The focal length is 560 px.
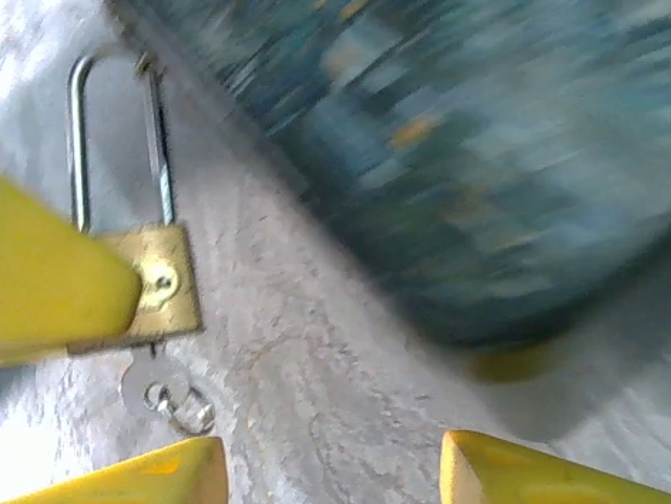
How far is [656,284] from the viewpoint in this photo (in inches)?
5.35

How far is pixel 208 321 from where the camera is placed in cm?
19.1

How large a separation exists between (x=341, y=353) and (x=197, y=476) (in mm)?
92

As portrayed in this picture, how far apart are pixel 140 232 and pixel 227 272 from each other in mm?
73

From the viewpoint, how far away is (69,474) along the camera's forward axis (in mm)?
192

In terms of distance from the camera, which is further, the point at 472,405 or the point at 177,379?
the point at 177,379

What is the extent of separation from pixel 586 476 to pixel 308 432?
9.8 cm

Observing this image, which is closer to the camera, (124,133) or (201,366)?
(201,366)

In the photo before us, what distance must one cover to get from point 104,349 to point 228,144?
0.391 ft

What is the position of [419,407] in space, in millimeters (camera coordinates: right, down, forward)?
(22, 42, 149)

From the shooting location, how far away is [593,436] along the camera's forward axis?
5.10 inches

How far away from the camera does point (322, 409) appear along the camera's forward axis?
16.1 centimetres

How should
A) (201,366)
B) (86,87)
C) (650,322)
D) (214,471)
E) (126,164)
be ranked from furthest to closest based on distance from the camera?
1. (86,87)
2. (126,164)
3. (201,366)
4. (650,322)
5. (214,471)

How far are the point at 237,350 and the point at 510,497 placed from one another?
0.410 ft

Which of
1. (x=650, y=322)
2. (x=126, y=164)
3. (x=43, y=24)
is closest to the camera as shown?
(x=650, y=322)

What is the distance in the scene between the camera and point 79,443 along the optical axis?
19.6cm

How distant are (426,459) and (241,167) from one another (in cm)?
12.5

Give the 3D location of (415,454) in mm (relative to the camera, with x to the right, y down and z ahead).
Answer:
(21, 53, 145)

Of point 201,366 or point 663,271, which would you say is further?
point 201,366

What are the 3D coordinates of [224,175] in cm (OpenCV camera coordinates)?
(-4.3, -2.9, 21.5)

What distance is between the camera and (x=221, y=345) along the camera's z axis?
7.29 inches

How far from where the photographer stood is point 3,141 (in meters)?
0.30

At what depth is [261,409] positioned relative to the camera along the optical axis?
170mm
